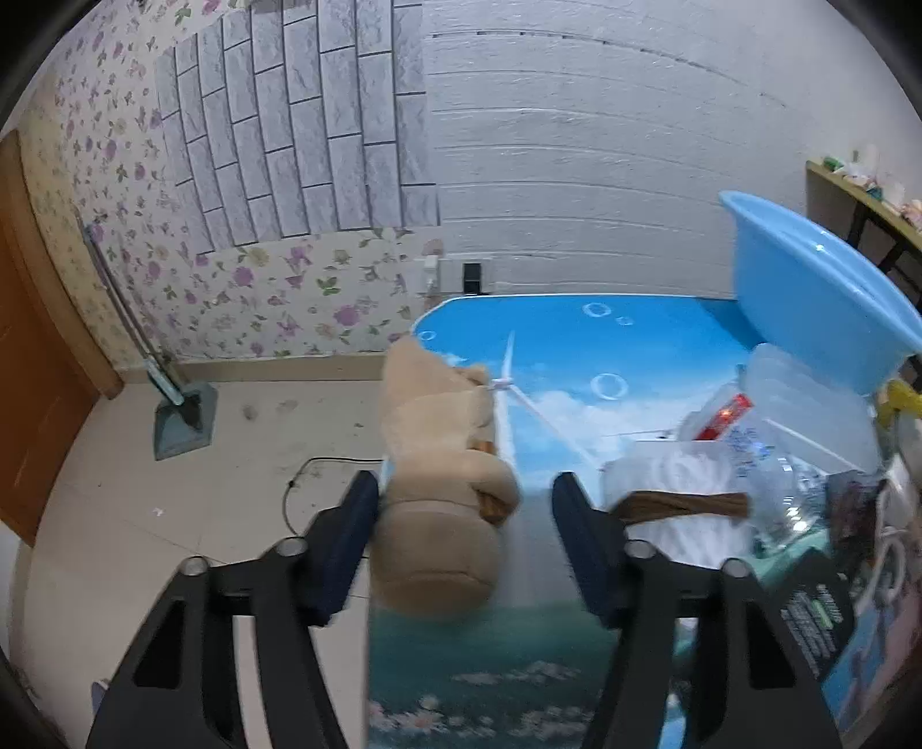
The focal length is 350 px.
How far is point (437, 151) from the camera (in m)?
0.556
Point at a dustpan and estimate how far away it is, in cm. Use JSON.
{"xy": [178, 415], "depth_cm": 84.3}
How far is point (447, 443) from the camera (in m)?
0.120
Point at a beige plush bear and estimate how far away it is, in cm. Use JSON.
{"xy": [438, 489], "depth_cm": 10.4}
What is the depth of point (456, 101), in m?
0.482
